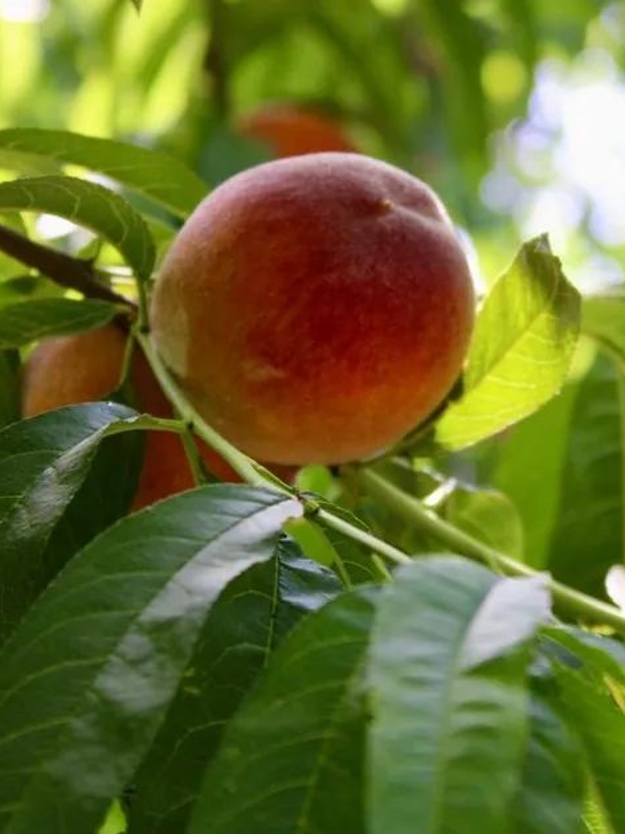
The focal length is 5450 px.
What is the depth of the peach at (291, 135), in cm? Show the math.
Endpoints: (241, 124), (356, 151)
Physical size ≈ 3.4 cm
Apparent size = √((356 - 241)² + (151 - 124)²) = 118 px
Depth = focal length × physical size / apparent size = 5450 × 3.4 / 118 = 157.0 cm
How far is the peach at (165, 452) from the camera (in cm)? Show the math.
Endpoints: (49, 337), (171, 496)
Physical size ≈ 3.9 cm
Apparent size = √((171 - 49)² + (496 - 337)²) = 200 px
Depth = focal length × physical size / apparent size = 5450 × 3.9 / 200 = 106.3 cm
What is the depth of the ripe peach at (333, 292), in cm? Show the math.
Endpoints: (149, 304), (478, 304)
Physical size ≈ 6.3 cm
Apparent size = 478 - 149 = 329 px
Depth = focal length × physical size / apparent size = 5450 × 6.3 / 329 = 104.4 cm
